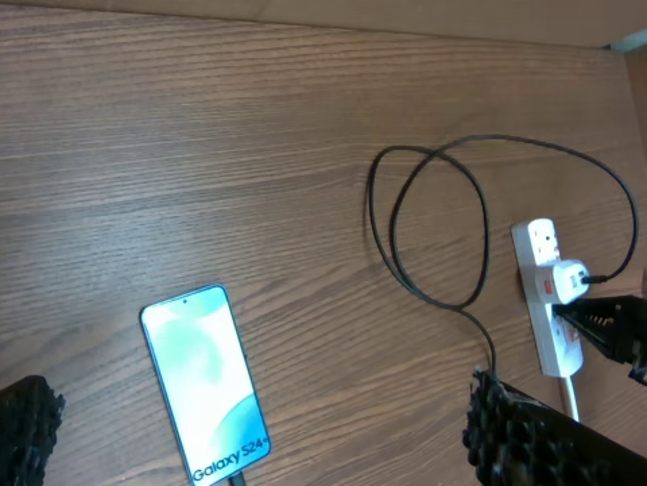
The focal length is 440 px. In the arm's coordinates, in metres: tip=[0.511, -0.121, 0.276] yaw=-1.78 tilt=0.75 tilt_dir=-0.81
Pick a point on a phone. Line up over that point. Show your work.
Phone: at (189, 324)
Where the gripper would land: (98, 329)
Offset right in the picture ≈ 0.071 m
Offset up in the picture ≈ 0.004 m
Picture right, in the arm's axes = (cos(yaw), sin(yaw)) = (cos(-1.78), sin(-1.78)) = (-0.208, -0.978)
Picture up, in the arm's axes = (-sin(yaw), cos(yaw)) = (0.978, -0.208)
Move = offset right × picture right + offset up × picture up = 0.071 × (-0.208, -0.978) + 0.004 × (0.978, -0.208) = (-0.011, -0.070) m
Goal = tip + move = (0.511, -0.121) + (-0.011, -0.070) = (0.500, -0.191) m
Distance to move = √((-0.011)² + (-0.070)²) = 0.071 m
Lined up before moving (within 0.02 m)? 0.071 ≥ 0.02, so no
